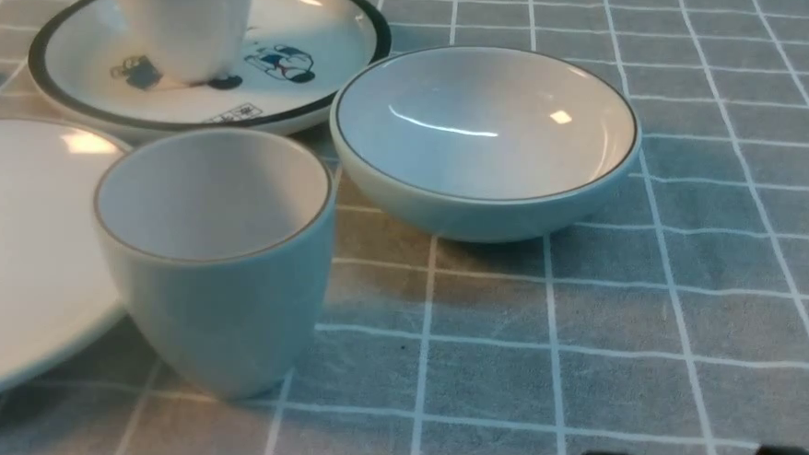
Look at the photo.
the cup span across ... 66 mm
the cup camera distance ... 229 mm
